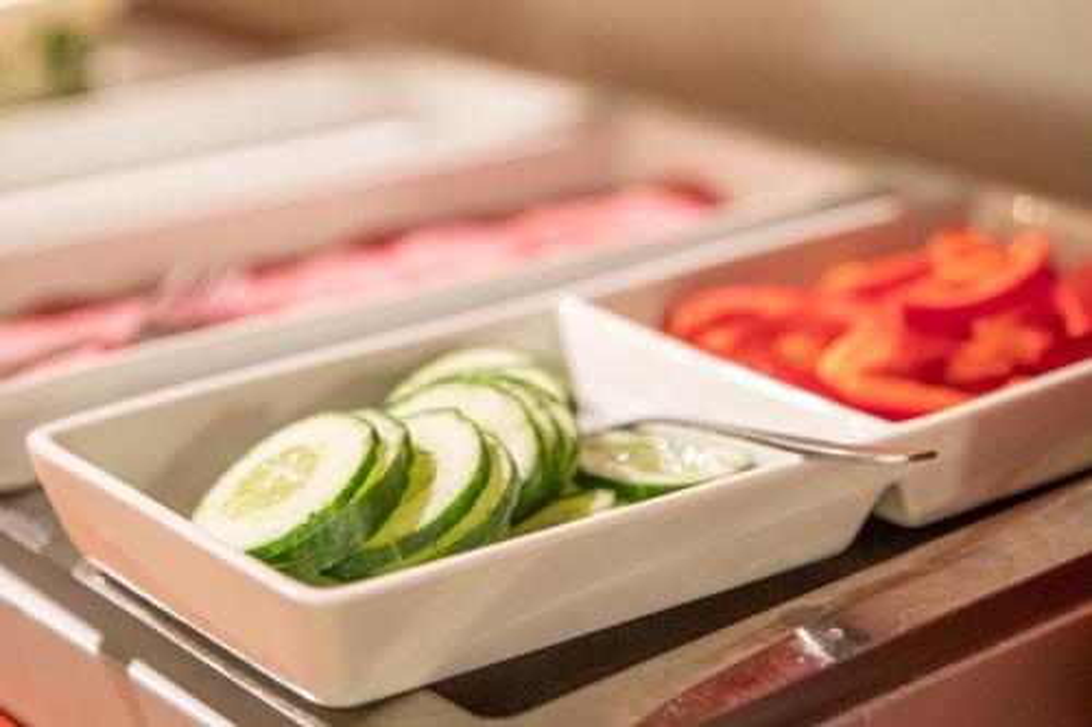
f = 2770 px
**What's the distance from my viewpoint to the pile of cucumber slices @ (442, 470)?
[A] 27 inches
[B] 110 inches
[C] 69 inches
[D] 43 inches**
A

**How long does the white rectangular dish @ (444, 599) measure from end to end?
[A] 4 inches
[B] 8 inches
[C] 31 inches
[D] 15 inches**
B

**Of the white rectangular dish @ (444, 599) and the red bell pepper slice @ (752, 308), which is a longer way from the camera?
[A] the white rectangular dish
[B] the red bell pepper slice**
B

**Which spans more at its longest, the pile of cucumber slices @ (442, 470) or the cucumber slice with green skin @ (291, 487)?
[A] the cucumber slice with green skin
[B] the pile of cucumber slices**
B

